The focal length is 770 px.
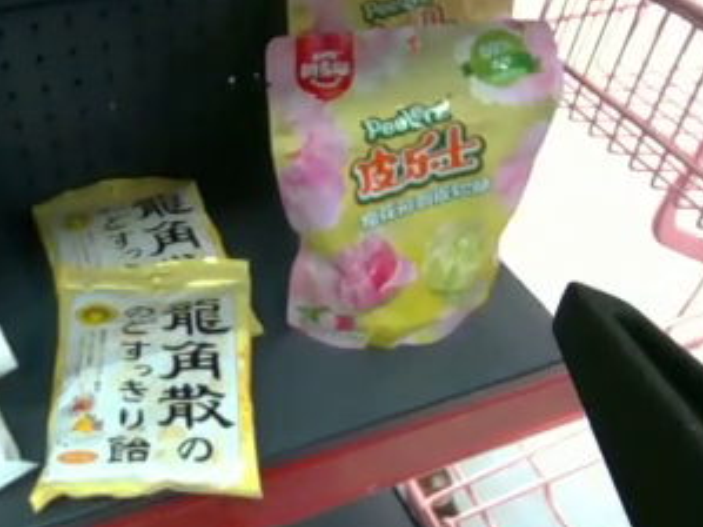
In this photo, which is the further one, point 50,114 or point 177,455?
point 50,114

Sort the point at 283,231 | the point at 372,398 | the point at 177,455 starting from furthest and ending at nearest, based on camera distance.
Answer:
the point at 283,231 → the point at 372,398 → the point at 177,455

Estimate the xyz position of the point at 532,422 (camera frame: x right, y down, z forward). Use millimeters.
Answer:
(121, 111, 556)

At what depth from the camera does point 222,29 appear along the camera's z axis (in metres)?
0.576

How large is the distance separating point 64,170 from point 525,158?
1.095 feet

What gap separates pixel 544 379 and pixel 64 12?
405 millimetres

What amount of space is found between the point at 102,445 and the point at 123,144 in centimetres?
26.8

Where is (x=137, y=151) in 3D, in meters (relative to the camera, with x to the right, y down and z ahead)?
(-0.171, -0.089, 0.602)

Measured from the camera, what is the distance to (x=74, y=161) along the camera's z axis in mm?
579

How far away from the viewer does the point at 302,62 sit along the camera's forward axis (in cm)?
44.6

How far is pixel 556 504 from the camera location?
0.987 metres

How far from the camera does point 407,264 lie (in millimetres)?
501

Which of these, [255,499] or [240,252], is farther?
[240,252]

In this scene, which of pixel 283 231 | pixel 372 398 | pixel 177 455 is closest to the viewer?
pixel 177 455

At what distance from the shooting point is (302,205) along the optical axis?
0.466 m

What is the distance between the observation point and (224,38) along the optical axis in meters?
0.582

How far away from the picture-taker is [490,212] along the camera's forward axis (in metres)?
0.506

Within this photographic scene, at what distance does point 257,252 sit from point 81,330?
0.511ft

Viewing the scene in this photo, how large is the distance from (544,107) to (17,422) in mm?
362

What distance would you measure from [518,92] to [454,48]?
0.044 m

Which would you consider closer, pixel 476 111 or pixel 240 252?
pixel 476 111

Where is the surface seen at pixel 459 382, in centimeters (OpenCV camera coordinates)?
(6.7, 7.9, 52.3)

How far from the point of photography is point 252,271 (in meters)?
0.569
